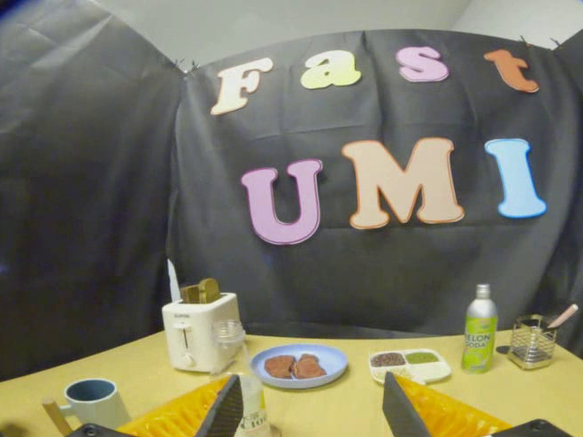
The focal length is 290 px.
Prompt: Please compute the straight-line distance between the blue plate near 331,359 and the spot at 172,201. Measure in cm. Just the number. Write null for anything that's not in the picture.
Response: 112.3

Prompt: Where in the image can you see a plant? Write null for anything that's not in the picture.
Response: null

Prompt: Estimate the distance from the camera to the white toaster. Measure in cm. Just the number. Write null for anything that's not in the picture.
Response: 56.3

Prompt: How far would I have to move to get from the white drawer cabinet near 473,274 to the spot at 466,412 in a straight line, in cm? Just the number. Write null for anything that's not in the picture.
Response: null

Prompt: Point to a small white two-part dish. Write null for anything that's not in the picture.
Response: 410,364

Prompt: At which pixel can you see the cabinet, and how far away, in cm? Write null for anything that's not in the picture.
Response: null

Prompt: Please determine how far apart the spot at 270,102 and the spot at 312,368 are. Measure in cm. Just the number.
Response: 117.7

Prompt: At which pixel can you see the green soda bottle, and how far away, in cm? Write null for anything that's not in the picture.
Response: 479,330, 40.5 cm

